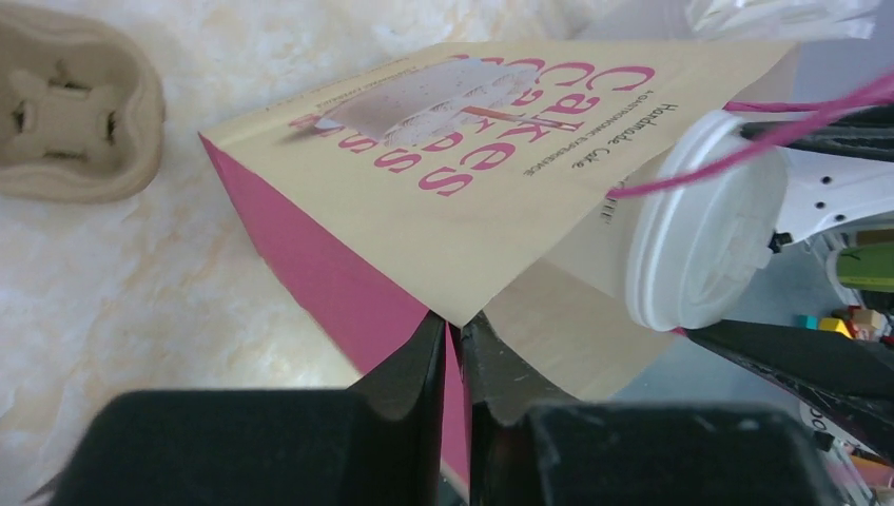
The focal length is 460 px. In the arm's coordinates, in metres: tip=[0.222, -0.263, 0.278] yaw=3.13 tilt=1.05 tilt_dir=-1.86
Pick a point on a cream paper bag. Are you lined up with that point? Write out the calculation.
Cream paper bag: at (408, 199)
Going straight down, the gripper lands at: (318, 306)
Gap right in the picture ≈ -0.006 m, ignoring height (the point only appears right of the landing spot because of the viewpoint)
Gap up in the picture ≈ 0.042 m
Picture right, in the arm's axes = (cos(yaw), sin(yaw)) = (cos(3.13), sin(3.13)) = (-1.000, 0.012)
Picture up, in the arm's axes = (-sin(yaw), cos(yaw)) = (-0.012, -1.000)
Move = gap right * picture right + gap up * picture up = -0.006 * (-1.000, 0.012) + 0.042 * (-0.012, -1.000) = (0.005, -0.042) m
New position = tip + move = (0.222, -0.263) + (0.005, -0.042) = (0.227, -0.305) m
Distance to move = sqrt(0.005^2 + (-0.042)^2) = 0.042 m
Lined up (within 0.02 m)? 0.042 >= 0.02, so no
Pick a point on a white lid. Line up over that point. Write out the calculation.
White lid: at (699, 248)
Going straight down, the gripper lands at: (318, 306)
Gap right in the picture ≈ 0.083 m
Gap up in the picture ≈ 0.022 m
Picture right, in the arm's axes = (cos(yaw), sin(yaw)) = (cos(3.13), sin(3.13)) = (-1.000, 0.012)
Picture up, in the arm's axes = (-sin(yaw), cos(yaw)) = (-0.012, -1.000)
Move = gap right * picture right + gap up * picture up = 0.083 * (-1.000, 0.012) + 0.022 * (-0.012, -1.000) = (-0.083, -0.021) m
New position = tip + move = (0.222, -0.263) + (-0.083, -0.021) = (0.139, -0.284) m
Distance to move = sqrt((-0.083)^2 + (-0.021)^2) = 0.086 m
Already lined up (within 0.02 m)? 0.086 >= 0.02, so no
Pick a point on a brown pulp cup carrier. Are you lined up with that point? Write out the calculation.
Brown pulp cup carrier: at (82, 99)
Going straight down, the gripper lands at: (318, 306)
Gap right in the picture ≈ -0.161 m
Gap up in the picture ≈ 0.131 m
Picture right, in the arm's axes = (cos(yaw), sin(yaw)) = (cos(3.13), sin(3.13)) = (-1.000, 0.012)
Picture up, in the arm's axes = (-sin(yaw), cos(yaw)) = (-0.012, -1.000)
Move = gap right * picture right + gap up * picture up = -0.161 * (-1.000, 0.012) + 0.131 * (-0.012, -1.000) = (0.159, -0.133) m
New position = tip + move = (0.222, -0.263) + (0.159, -0.133) = (0.381, -0.396) m
Distance to move = sqrt(0.159^2 + (-0.133)^2) = 0.207 m
Lined up (within 0.02 m)? 0.207 >= 0.02, so no
